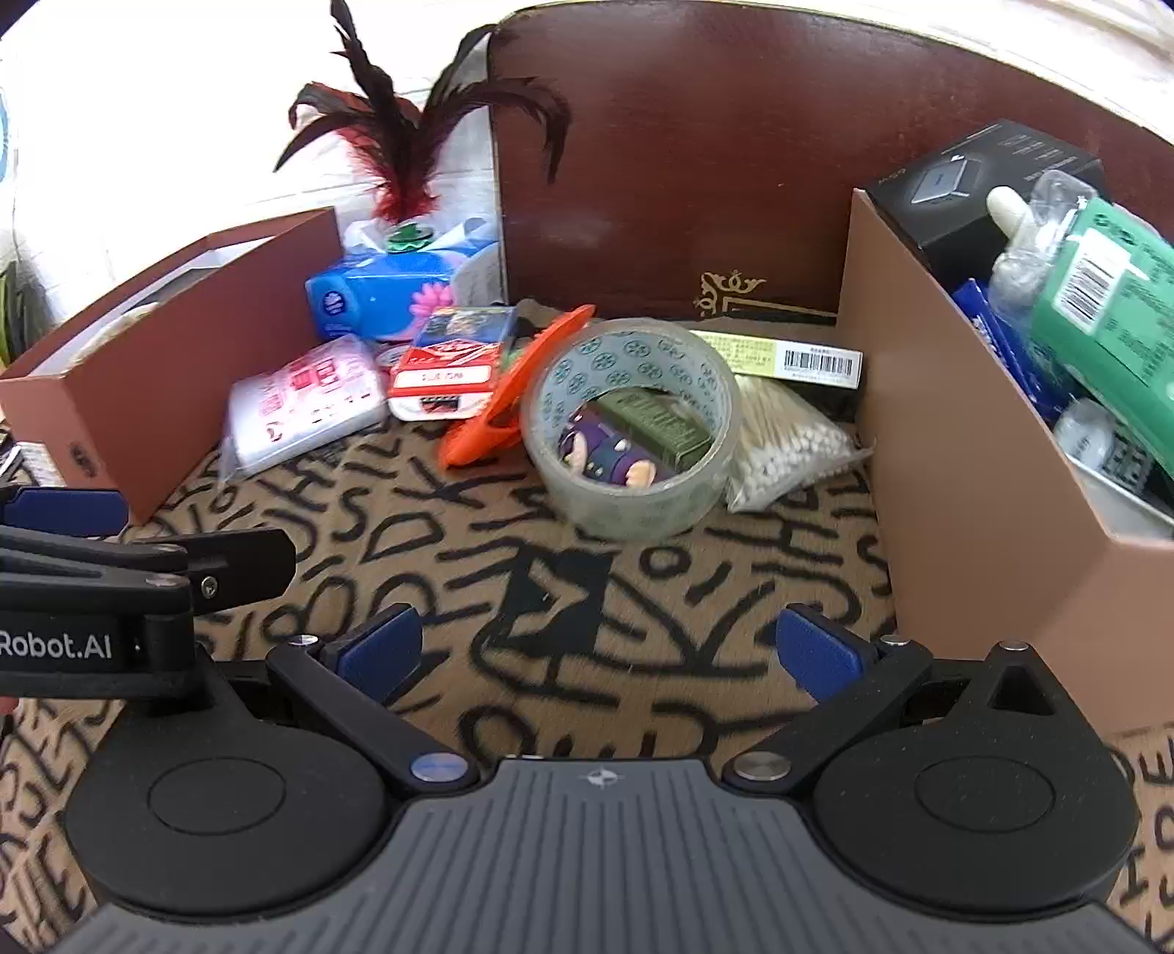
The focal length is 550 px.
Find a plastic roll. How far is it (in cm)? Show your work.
Location: (629, 352)
Edge pixels: (631, 318), (631, 539)
Apparent size = 539 - 318 = 221 px
True size ≈ 10.1 cm
Depth = focal length · true size / apparent size = 550 · 10.1 / 221 = 25.1 cm
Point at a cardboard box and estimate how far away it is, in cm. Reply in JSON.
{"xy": [230, 316], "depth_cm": 29.5}
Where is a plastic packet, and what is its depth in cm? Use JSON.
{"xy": [323, 395], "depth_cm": 28.6}
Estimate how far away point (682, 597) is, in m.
0.212
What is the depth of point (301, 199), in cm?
41.9
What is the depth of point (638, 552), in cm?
23.0
